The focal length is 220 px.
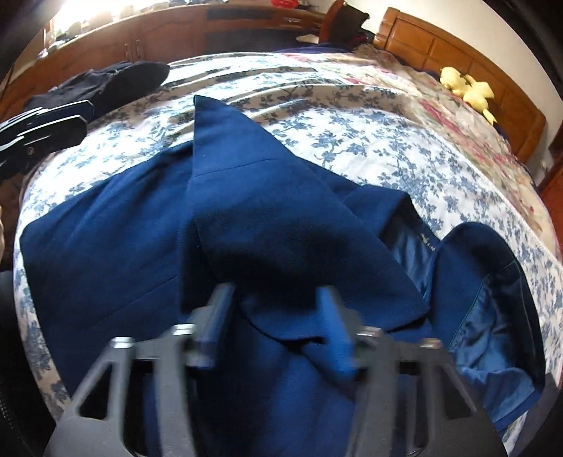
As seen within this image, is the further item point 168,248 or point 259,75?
point 259,75

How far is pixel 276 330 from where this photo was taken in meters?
0.111

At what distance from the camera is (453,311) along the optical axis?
0.456ft

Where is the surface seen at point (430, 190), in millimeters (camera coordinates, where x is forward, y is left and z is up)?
(256, -228, 63)

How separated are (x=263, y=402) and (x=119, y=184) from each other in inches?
6.96

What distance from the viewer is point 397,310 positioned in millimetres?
118

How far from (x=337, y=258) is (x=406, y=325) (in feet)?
0.228

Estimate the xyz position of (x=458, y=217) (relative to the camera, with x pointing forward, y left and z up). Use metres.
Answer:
(0.236, -0.271, 0.024)

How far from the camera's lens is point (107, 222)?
0.117 meters

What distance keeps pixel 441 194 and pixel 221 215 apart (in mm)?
319

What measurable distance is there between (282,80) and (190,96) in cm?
20.3

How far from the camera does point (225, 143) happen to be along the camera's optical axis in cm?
16.4

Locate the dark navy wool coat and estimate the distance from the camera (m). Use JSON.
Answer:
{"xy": [141, 246], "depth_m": 0.120}

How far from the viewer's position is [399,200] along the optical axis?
188 millimetres

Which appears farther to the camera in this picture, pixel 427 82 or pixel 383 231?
pixel 427 82

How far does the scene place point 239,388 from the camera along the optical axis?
89 mm

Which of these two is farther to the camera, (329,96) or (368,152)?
(329,96)

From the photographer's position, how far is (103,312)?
0.089 meters
